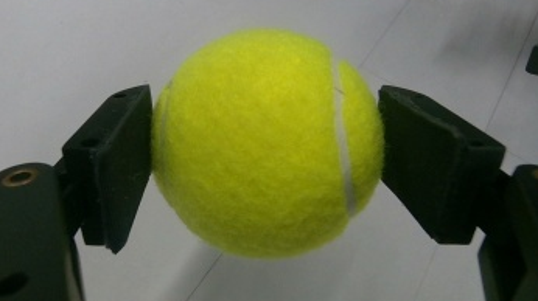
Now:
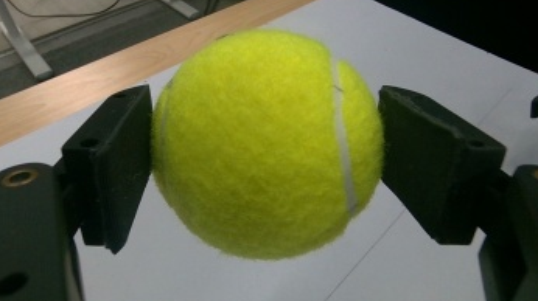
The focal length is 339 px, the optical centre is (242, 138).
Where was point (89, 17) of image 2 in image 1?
out of view
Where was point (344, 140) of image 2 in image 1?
moved
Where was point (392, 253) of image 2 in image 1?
hidden
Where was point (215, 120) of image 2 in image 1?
moved
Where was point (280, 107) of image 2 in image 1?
moved
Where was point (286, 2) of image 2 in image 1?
out of view
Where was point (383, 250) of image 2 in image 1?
hidden
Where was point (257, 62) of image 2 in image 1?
moved
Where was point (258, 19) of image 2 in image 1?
out of view
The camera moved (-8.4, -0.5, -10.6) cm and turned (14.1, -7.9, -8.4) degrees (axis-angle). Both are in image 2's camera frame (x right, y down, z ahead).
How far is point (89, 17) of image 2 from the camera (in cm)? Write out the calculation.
In image 1: out of view, so can't triangulate
Depth ≈ 180.6 cm
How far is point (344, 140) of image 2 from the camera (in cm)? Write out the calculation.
In image 1: it moved, so can't triangulate
Depth ≈ 6.9 cm
